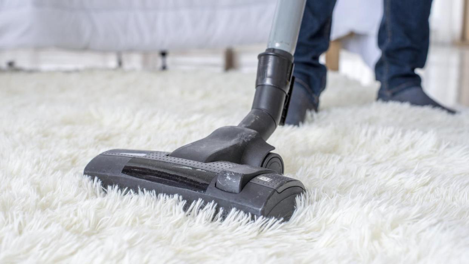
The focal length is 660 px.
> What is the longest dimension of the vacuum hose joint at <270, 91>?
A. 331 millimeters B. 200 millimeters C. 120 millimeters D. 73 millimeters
C. 120 millimeters
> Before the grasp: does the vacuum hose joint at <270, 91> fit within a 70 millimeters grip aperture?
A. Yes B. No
A. Yes
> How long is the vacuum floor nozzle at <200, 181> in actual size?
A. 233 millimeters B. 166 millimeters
A. 233 millimeters
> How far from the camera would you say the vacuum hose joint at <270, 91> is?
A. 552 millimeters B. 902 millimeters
B. 902 millimeters
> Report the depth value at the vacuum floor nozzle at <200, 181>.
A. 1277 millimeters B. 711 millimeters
B. 711 millimeters
